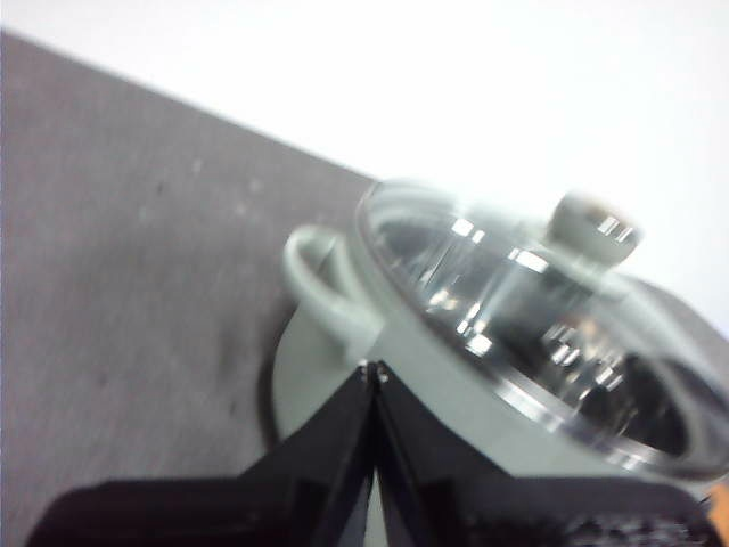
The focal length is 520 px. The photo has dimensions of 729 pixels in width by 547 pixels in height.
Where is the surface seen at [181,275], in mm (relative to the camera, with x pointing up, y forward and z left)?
(-1, 391, 144)

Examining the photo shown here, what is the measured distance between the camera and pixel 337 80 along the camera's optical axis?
0.720 metres

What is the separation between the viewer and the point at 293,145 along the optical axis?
0.761 metres

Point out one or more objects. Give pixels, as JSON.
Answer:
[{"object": "lid", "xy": [535, 331]}]

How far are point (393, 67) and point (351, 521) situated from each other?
2.331ft

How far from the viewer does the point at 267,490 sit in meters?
0.056

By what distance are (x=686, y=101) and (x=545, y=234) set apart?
725 mm

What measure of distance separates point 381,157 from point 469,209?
1.461ft

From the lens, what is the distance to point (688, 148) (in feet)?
2.879

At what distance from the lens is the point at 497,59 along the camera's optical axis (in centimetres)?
73.9

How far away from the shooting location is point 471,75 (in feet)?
2.445

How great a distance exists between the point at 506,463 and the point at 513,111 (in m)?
0.685

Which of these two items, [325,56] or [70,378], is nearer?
[70,378]

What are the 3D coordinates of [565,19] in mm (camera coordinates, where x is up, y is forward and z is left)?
(355, 726, -269)

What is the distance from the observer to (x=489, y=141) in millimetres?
807

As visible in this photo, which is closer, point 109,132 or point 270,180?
point 109,132

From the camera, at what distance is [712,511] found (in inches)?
17.65

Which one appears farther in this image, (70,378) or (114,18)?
(114,18)
